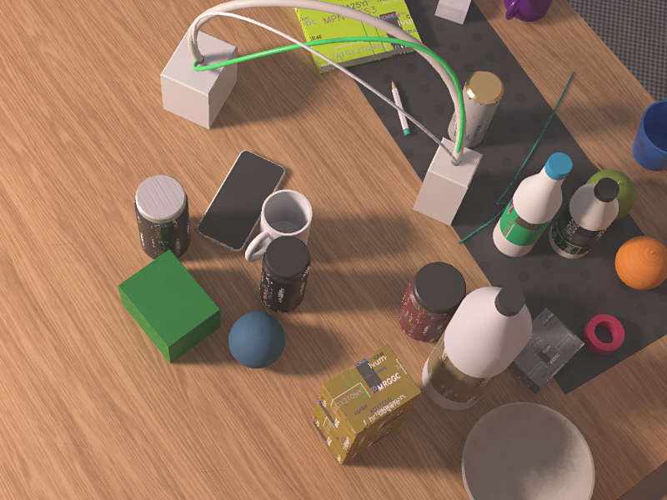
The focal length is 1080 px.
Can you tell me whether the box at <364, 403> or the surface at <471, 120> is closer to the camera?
box at <364, 403>
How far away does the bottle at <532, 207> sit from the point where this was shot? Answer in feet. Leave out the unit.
4.6
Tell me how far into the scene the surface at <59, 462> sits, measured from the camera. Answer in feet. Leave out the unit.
4.5
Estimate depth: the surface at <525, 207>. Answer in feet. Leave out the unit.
4.6
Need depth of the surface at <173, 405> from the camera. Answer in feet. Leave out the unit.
4.6
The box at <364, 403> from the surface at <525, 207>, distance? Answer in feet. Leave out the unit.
1.2
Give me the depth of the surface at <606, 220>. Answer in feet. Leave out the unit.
4.7
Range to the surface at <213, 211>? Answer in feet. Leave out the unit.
4.9
